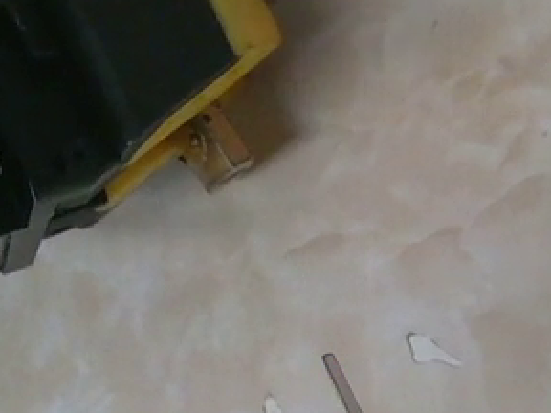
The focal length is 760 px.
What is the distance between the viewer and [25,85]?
7.00 inches

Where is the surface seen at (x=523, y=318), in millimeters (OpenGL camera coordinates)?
(56, -25, -163)

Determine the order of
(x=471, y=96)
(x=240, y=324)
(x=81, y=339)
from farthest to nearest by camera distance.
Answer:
1. (x=81, y=339)
2. (x=240, y=324)
3. (x=471, y=96)

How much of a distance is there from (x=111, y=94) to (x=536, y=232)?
10.0 centimetres

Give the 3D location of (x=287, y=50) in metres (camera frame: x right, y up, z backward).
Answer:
(0.005, 0.048, -0.243)

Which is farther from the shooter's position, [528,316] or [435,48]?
[435,48]

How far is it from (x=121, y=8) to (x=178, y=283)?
0.323 feet

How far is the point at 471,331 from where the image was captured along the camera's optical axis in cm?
17.2

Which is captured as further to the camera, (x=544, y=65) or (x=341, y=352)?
(x=341, y=352)

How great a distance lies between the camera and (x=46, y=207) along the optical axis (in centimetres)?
18.0

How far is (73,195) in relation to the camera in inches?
7.14

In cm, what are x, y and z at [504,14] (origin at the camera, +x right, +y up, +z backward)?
(5.8, 4.9, -18.8)

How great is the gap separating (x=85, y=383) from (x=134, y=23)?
143 mm

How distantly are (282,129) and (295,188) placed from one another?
0.021 m

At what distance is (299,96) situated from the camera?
23.3 cm

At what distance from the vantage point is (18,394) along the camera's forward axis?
304 millimetres

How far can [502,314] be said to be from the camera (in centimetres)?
16.7

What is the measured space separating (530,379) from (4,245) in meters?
0.129

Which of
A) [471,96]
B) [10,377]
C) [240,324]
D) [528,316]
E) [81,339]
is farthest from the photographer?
[10,377]

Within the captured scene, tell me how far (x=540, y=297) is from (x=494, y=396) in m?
0.025

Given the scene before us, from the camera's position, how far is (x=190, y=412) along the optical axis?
0.765 ft

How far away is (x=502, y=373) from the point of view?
0.536ft

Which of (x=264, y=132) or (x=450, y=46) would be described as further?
(x=264, y=132)
